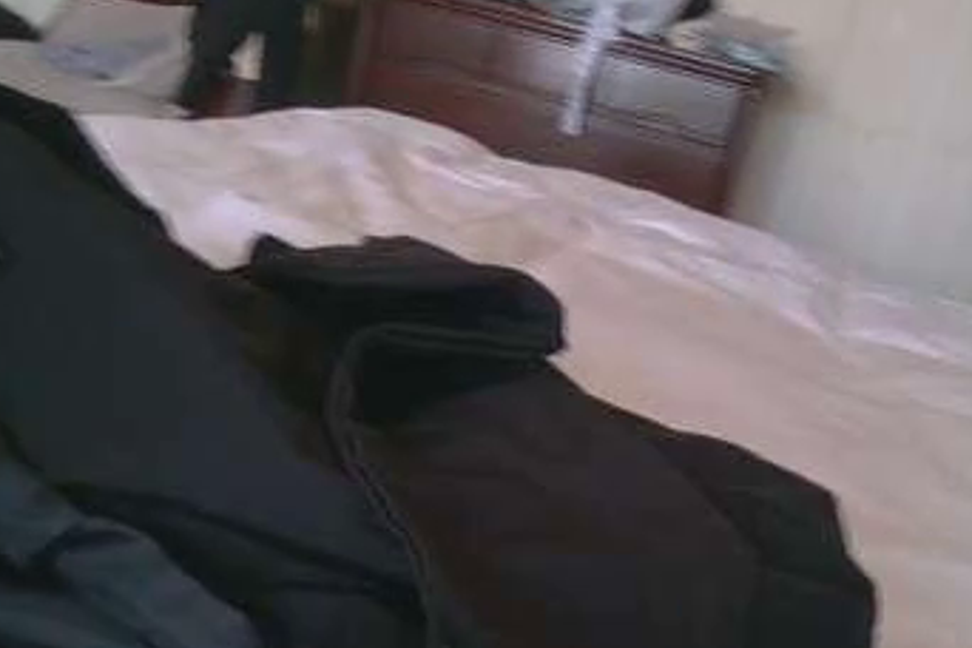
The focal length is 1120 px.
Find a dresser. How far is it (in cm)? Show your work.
Location: (473, 63)
Edge pixels: (359, 36), (745, 144)
Size in pixels = sqrt((745 - 359)^2 + (144 - 36)^2) = 401 px
Physical size: about 114.9 cm
Depth = focal length * physical size / size in pixels = 1120 * 114.9 / 401 = 320.9 cm
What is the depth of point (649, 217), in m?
1.498
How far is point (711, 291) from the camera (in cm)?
108.0
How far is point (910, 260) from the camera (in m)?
3.435
